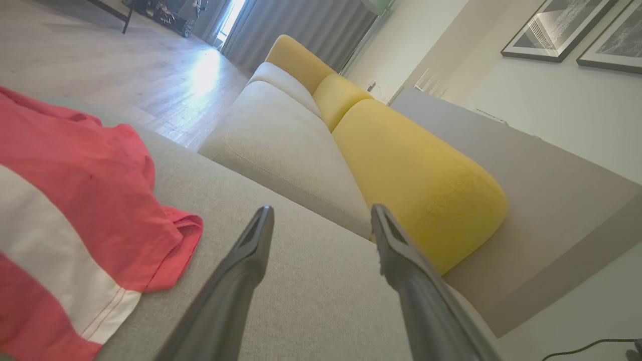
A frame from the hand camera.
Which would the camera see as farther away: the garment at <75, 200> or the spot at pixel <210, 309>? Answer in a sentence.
Of the garment at <75, 200> and the spot at pixel <210, 309>, the one sitting further away is the garment at <75, 200>.

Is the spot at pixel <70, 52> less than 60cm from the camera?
no

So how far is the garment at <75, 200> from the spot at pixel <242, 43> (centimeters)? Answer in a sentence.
The actual distance between the garment at <75, 200> and the spot at pixel <242, 43> is close to 370.4cm.

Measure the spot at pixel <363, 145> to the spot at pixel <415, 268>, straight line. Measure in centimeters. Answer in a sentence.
The distance separating the spot at pixel <363, 145> and the spot at pixel <415, 268> is roughly 120.2cm.

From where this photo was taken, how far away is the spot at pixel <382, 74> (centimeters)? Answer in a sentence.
The distance from the camera to the spot at pixel <382, 74> is 225.2cm.

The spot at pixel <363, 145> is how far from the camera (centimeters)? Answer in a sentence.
Measured from the camera, the spot at pixel <363, 145> is 123.3cm away.

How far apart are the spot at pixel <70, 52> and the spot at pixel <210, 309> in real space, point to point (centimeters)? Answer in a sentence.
As the crow flies, the spot at pixel <70, 52> to the spot at pixel <210, 309> is 168.7cm.

